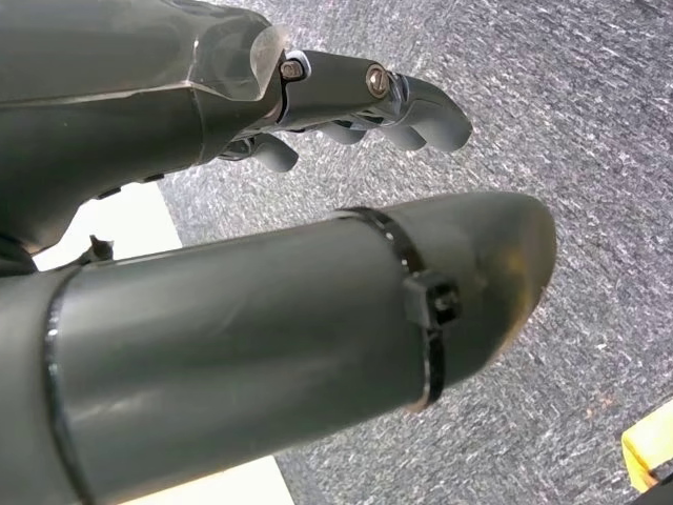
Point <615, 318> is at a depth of 22.0in.
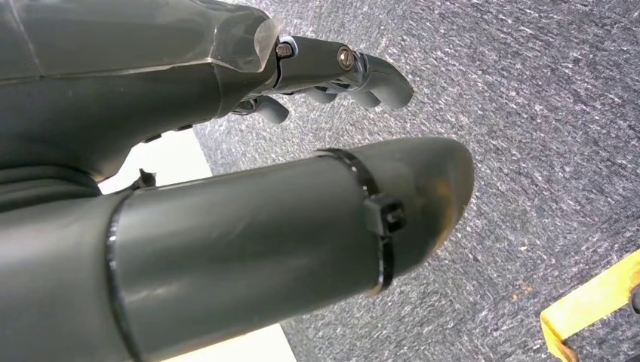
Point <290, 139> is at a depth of 42.0in.
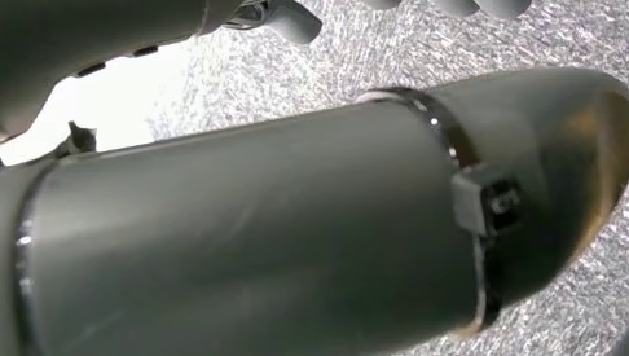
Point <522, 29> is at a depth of 27.1in.
